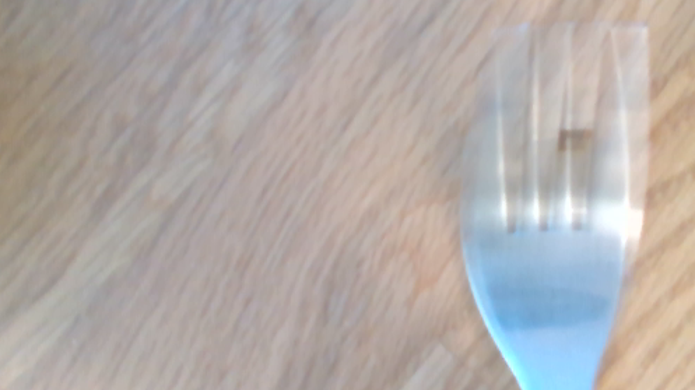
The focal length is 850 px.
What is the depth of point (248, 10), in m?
0.149
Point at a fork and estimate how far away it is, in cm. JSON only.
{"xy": [560, 252], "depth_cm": 14.3}
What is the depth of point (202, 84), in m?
0.148
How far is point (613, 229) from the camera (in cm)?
14.5
